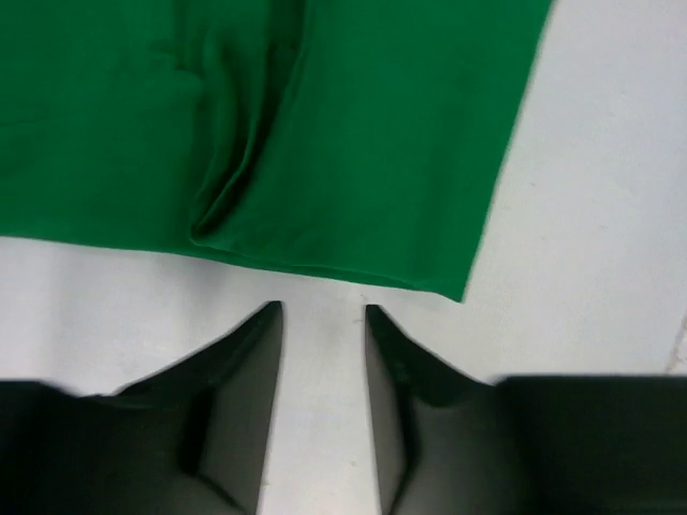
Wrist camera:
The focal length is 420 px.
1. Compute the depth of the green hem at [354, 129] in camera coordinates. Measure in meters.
0.236 meters.
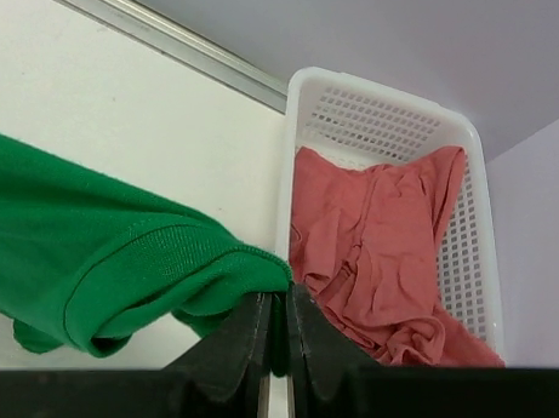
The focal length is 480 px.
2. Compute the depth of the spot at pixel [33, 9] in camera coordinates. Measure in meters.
0.570 meters.
